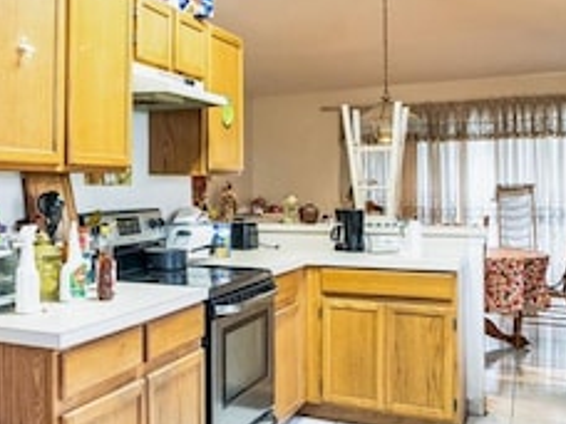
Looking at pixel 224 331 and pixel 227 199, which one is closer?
pixel 224 331

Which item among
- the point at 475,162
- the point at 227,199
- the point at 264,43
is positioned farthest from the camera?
the point at 475,162

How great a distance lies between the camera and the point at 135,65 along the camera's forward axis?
2.98 meters

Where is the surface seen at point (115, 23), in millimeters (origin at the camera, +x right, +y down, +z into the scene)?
(-646, -730, 2770)

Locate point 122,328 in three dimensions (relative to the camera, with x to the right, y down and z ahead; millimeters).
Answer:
(-492, 358, 2236)

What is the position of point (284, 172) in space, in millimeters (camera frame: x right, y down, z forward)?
(-45, -522, 9883)

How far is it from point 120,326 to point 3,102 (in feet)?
2.52

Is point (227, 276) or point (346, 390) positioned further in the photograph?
point (346, 390)

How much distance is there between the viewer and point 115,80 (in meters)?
2.80

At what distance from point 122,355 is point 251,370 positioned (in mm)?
1080

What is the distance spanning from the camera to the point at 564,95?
27.9 ft

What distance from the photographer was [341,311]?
415cm

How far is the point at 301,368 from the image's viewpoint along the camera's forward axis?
163 inches

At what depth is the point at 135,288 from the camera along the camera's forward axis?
8.99ft

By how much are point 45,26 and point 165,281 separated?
1153mm

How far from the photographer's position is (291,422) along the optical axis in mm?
4112

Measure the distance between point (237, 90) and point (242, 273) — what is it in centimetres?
131

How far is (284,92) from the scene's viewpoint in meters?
9.75

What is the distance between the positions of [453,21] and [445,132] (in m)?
2.47

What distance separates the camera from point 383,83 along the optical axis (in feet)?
29.4

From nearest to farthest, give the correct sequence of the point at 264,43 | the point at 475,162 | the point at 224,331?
the point at 224,331
the point at 264,43
the point at 475,162

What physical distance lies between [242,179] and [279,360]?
6.73 meters

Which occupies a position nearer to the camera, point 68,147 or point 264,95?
point 68,147
